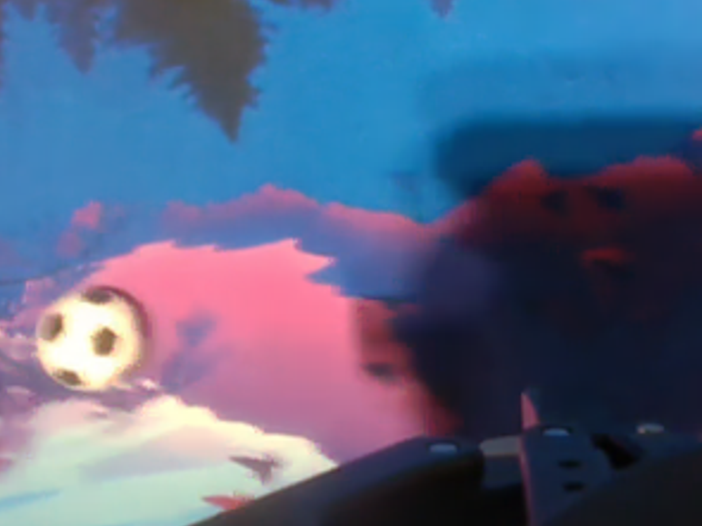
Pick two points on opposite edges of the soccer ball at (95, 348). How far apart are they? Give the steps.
True size ≈ 3.5 cm
Endpoints: (85, 290), (102, 388)
Apparent size = sqrt((102 - 85)^2 + (388 - 290)^2) = 99 px
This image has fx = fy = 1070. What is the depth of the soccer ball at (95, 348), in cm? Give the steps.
Depth = focal length * true size / apparent size = 1070 * 3.5 / 99 = 37.8 cm
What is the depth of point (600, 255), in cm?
39.3
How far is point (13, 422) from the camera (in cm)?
41.1
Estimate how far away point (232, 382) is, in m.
0.406
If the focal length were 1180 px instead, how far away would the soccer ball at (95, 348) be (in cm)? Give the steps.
Depth = focal length * true size / apparent size = 1180 * 3.5 / 99 = 41.7 cm
